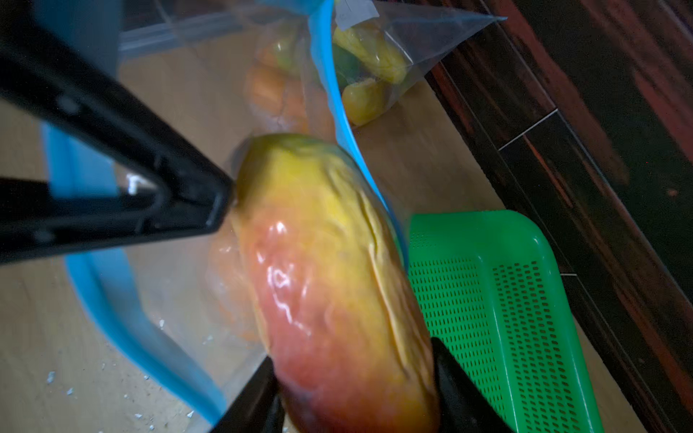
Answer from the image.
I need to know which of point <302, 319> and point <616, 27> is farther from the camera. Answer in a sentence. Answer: Point <616, 27> is the farther one.
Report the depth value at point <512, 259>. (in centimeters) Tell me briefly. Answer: Roughly 35.4 centimetres from the viewpoint.
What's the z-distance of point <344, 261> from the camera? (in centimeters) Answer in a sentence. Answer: The camera is 6.7 centimetres from point <344, 261>.
